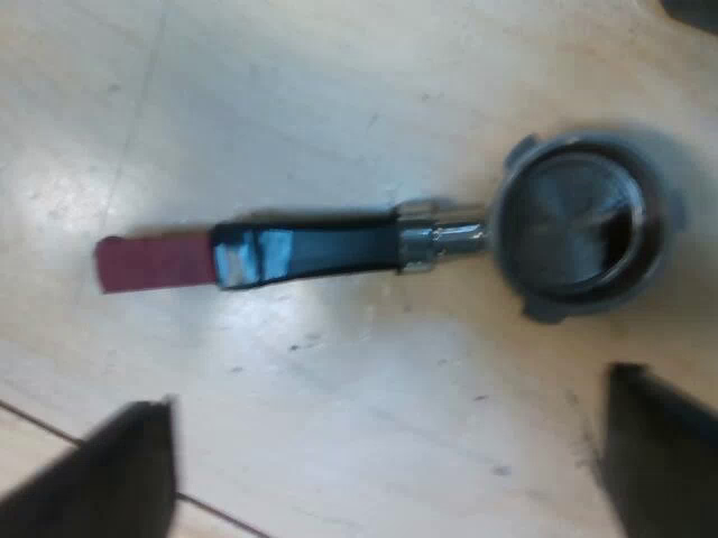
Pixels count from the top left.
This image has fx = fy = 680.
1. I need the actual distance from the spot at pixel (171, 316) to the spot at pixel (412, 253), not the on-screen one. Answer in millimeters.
110 mm.
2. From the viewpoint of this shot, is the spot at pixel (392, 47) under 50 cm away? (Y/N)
Y.
